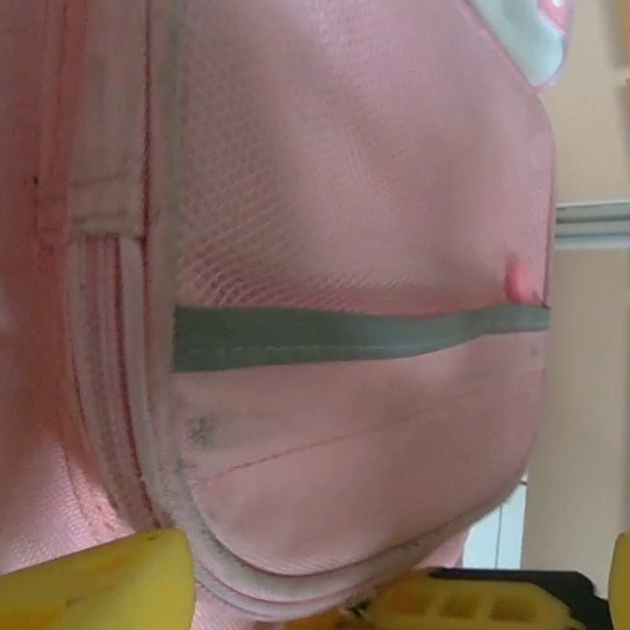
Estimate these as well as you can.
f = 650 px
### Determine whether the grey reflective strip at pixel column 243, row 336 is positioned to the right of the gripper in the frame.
no

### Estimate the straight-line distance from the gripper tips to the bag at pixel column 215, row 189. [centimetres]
It measures 6.3 cm.

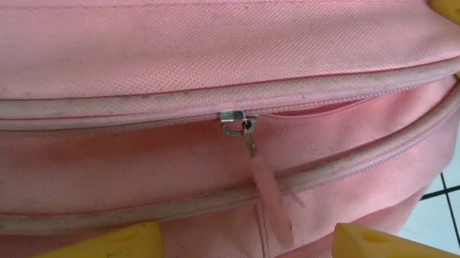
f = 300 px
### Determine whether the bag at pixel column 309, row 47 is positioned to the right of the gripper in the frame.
yes

